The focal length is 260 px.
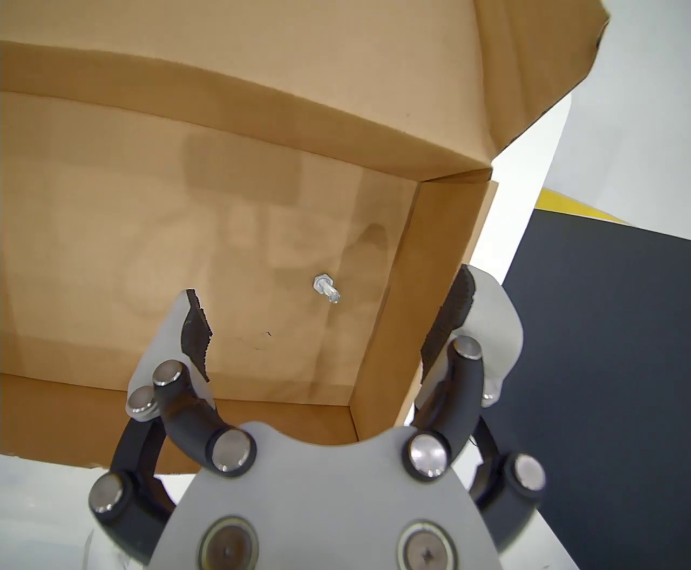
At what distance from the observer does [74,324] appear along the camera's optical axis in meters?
0.179

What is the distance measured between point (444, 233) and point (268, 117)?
0.109 metres

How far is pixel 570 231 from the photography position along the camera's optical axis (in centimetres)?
68.4

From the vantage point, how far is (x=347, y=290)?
199 millimetres

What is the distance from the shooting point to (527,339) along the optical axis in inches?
29.77

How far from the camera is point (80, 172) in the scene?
149 millimetres

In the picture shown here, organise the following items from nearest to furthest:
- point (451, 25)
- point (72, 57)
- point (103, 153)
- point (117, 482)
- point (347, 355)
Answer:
point (117, 482) → point (72, 57) → point (451, 25) → point (103, 153) → point (347, 355)

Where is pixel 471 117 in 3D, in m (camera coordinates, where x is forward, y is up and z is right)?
(0.116, 0.075, 0.067)

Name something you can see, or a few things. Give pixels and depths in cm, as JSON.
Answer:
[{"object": "bolt", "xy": [326, 287], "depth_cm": 17.8}]

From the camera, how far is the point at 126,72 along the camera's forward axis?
0.320ft

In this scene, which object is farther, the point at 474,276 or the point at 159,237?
the point at 159,237

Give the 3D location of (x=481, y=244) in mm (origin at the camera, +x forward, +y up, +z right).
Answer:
(208, 27, 124)

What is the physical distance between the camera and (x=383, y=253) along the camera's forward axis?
19.1cm

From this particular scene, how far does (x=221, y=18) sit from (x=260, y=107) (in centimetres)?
3.3

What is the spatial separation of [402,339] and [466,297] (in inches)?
3.43

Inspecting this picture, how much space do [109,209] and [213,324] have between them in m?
0.099

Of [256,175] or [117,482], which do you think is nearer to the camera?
[117,482]

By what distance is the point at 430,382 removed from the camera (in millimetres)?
82
